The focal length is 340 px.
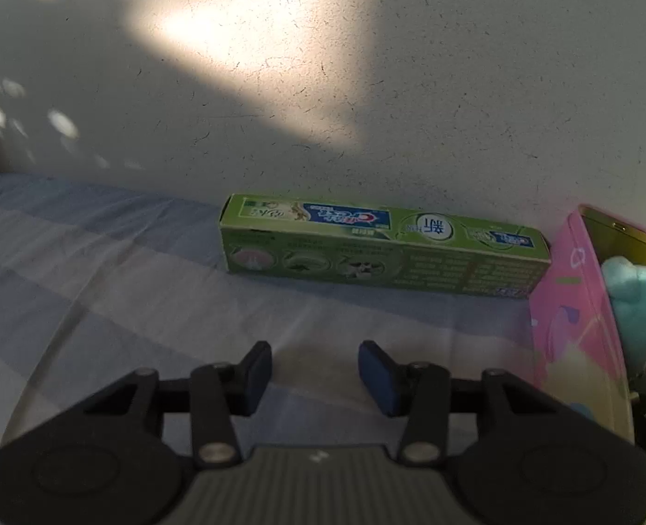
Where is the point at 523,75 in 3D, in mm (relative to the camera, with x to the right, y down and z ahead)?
(81, -76, 108)

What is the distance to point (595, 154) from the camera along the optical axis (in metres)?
0.118

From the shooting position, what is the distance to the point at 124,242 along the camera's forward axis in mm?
158

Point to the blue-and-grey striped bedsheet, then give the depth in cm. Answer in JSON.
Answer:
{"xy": [78, 284], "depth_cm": 13.6}

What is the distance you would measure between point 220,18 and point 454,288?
0.160 meters

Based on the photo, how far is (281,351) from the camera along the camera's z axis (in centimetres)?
12.1

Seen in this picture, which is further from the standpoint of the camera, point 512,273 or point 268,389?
point 512,273

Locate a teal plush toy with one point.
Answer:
(645, 303)

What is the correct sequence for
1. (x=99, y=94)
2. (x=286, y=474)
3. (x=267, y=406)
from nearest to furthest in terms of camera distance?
1. (x=286, y=474)
2. (x=267, y=406)
3. (x=99, y=94)

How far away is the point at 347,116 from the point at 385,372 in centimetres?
10.8

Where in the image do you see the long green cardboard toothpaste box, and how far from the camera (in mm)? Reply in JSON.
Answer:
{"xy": [380, 252], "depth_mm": 140}

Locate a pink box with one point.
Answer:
(576, 303)

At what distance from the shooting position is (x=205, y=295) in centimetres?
13.8

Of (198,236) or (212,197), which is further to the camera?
(212,197)

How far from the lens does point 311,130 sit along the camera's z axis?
15.2 centimetres

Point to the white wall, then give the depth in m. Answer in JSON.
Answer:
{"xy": [311, 89], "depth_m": 0.138}

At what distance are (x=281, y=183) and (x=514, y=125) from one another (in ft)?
0.388

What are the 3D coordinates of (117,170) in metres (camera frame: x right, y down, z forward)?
(-0.136, -0.062, 0.195)

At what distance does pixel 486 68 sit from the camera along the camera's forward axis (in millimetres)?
111

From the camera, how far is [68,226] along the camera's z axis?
0.542 feet

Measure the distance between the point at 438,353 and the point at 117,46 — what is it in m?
0.214

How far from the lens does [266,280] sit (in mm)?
147
